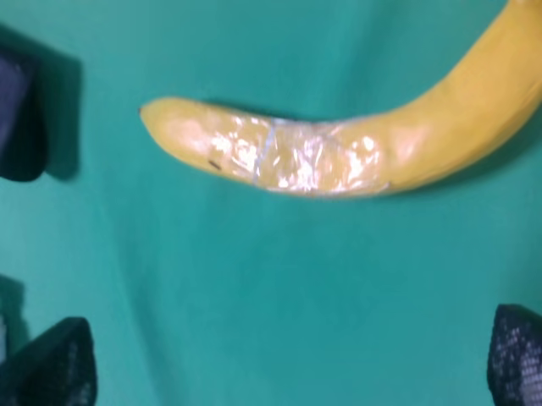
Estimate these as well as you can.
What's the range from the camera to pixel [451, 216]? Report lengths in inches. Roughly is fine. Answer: around 9 in
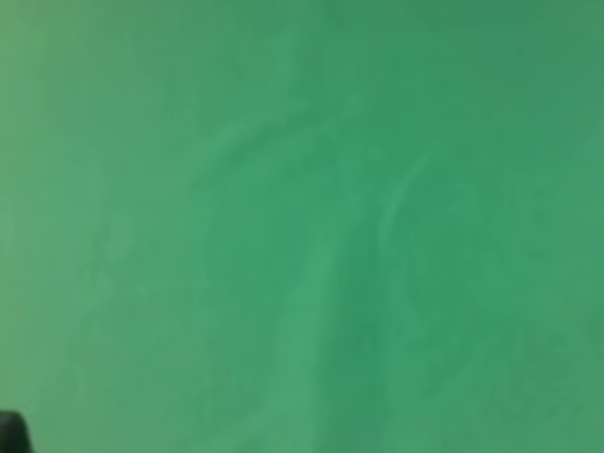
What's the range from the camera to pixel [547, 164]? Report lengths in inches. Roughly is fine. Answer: around 19 in
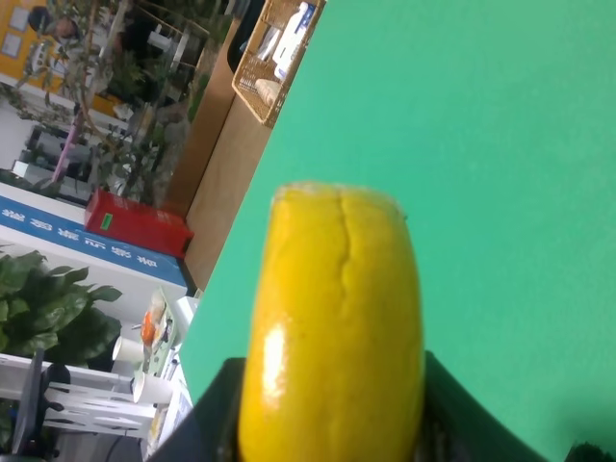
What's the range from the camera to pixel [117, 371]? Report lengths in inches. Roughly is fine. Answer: around 77 in
